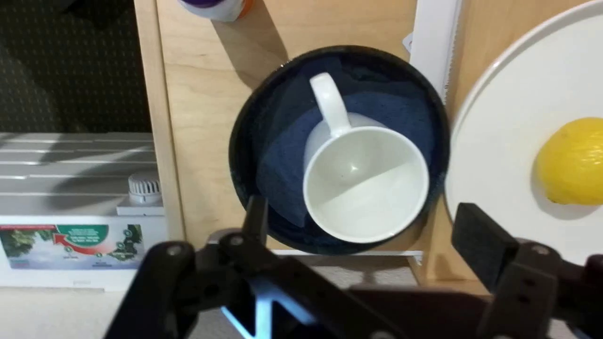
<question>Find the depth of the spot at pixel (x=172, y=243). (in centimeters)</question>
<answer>About 10.8 cm.</answer>
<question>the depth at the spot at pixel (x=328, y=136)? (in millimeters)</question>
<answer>About 257 mm.</answer>
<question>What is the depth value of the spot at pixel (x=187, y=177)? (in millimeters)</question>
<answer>About 374 mm.</answer>
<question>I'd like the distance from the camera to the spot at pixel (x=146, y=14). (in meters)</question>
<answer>About 0.314 m.</answer>
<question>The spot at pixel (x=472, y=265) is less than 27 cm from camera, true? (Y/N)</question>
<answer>Y.</answer>
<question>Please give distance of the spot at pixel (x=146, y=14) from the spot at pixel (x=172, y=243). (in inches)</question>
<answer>About 11.1 in.</answer>
